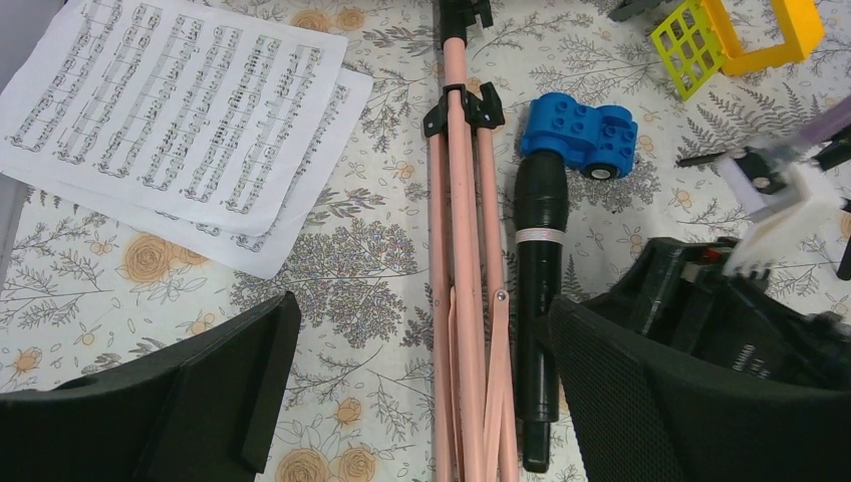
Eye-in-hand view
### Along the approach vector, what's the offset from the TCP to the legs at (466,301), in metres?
Approximately 0.085 m.

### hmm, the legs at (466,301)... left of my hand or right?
Should be right.

